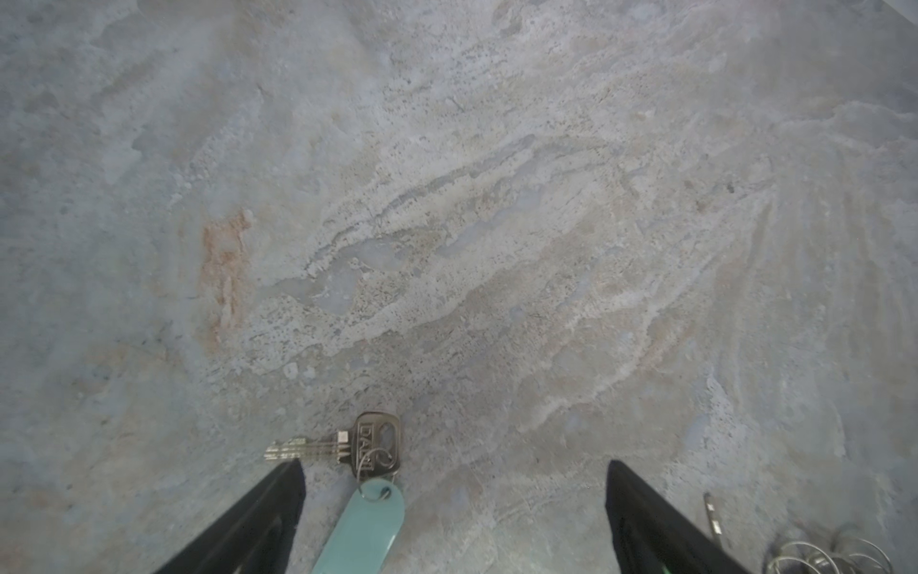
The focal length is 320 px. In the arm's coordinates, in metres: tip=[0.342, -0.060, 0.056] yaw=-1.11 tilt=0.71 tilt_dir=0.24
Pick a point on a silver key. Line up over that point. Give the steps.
Silver key: at (377, 442)
Going straight down, the gripper lands at: (435, 442)
Offset right in the image ≈ -0.024 m
Offset up in the image ≈ 0.001 m
Image right, in the arm's axes = (cos(yaw), sin(yaw)) = (cos(-1.11), sin(-1.11)) = (0.445, -0.896)
Image up, in the arm's axes = (-sin(yaw), cos(yaw)) = (0.896, 0.445)
Move = offset right × image right + offset up × image up = -0.024 × (0.445, -0.896) + 0.001 × (0.896, 0.445) = (-0.010, 0.022) m
Target = tip + move = (0.342, -0.060) + (-0.010, 0.022) = (0.332, -0.038) m
Distance to move = √((-0.010)² + 0.022²) = 0.024 m
Already lined up (within 0.02 m)? 0.024 ≥ 0.02, so no
